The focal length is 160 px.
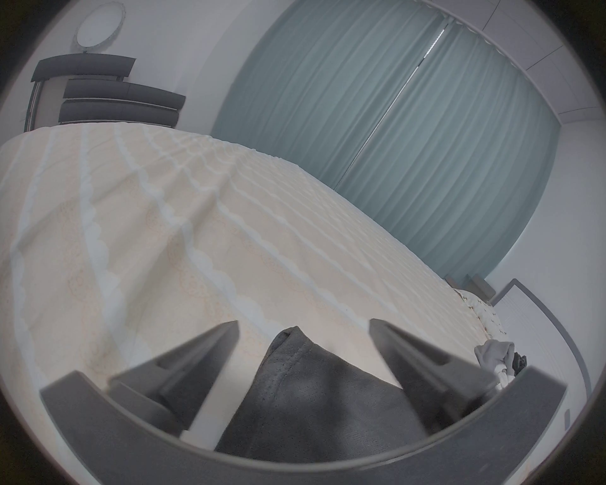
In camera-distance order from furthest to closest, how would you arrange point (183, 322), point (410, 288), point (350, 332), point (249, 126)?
point (249, 126)
point (410, 288)
point (350, 332)
point (183, 322)

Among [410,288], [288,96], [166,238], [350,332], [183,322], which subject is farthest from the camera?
[288,96]

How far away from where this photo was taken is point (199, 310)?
0.298 feet

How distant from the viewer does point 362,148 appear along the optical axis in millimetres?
1166

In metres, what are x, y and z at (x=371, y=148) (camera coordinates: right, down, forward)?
(0.558, -0.747, 1.139)

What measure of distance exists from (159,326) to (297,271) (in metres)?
0.14

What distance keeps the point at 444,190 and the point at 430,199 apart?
0.469 feet

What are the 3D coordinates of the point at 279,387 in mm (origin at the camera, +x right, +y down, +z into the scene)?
(-13, 85, 76)

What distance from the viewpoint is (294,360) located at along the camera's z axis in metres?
0.09

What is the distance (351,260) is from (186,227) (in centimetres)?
25.6

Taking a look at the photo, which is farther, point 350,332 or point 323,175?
point 323,175

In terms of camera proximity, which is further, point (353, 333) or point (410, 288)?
point (410, 288)

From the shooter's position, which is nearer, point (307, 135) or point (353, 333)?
point (353, 333)

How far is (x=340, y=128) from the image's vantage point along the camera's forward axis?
46.08 inches

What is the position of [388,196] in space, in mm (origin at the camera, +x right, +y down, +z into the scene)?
(699, -371, 1213)

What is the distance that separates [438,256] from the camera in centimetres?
118.1

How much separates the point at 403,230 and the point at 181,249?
4.851 ft

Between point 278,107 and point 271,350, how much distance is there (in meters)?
1.80

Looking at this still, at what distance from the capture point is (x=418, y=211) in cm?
115.4

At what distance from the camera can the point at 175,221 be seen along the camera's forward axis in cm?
12.9

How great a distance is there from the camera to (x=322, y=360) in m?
0.10

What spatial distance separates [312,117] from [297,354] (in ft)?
5.28

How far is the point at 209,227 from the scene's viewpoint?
15.5 centimetres
